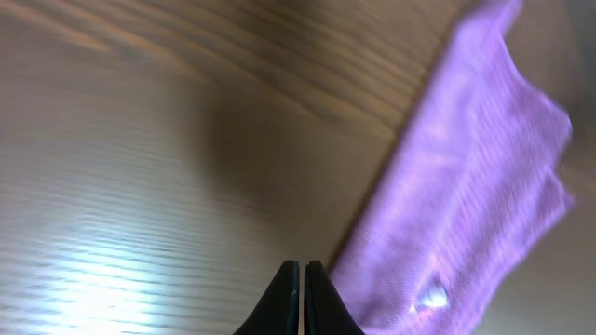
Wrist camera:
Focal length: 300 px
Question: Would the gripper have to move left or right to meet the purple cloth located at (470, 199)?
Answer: Pretty sure it's right.

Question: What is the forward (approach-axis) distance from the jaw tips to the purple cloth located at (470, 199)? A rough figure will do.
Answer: 17 centimetres more.

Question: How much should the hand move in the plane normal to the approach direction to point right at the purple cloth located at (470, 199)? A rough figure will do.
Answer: Move 16 centimetres to the right and 8 centimetres down.

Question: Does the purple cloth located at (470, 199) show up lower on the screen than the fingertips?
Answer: No.

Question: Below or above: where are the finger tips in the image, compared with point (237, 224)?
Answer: In the image, the finger tips are below point (237, 224).

